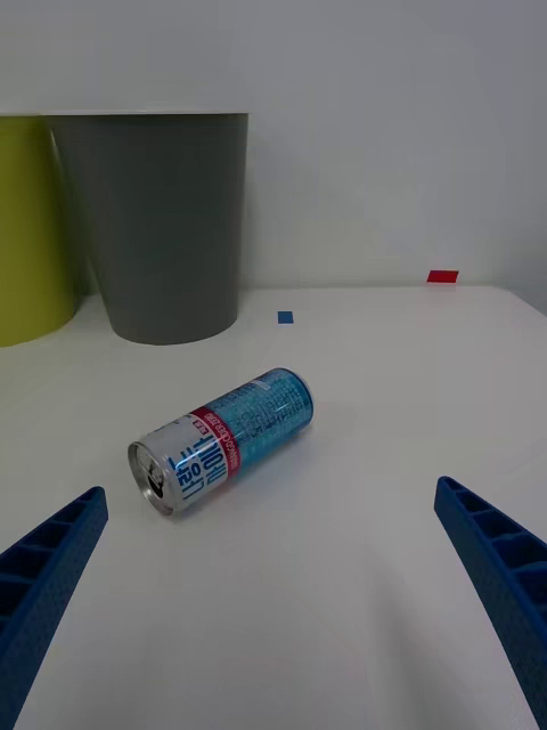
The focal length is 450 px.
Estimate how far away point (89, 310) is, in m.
0.595
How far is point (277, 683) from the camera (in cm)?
20.5
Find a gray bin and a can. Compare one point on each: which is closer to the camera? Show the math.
Gray bin: pixel (160, 221), depth ≈ 42.6 cm
Can: pixel (173, 468), depth ≈ 26.6 cm
Comparison: 26.6 < 42.6
Answer: can
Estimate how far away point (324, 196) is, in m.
0.599
